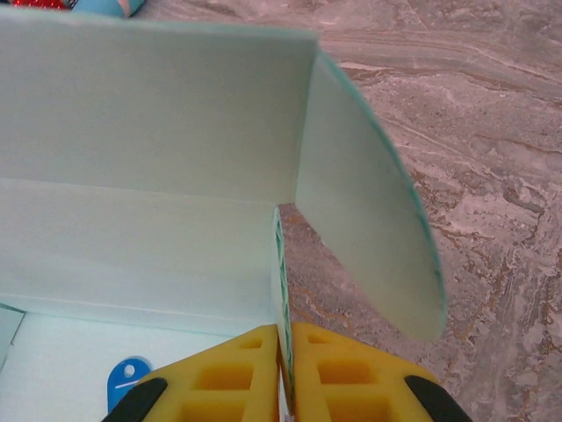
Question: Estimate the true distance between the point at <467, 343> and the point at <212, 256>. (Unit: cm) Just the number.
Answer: 15.2

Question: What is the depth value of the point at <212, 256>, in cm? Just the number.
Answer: 12.0

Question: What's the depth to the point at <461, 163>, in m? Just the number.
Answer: 0.235

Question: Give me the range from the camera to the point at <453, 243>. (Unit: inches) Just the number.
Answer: 8.3

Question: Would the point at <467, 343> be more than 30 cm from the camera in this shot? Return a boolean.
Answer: false

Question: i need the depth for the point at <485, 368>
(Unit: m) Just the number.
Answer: 0.179

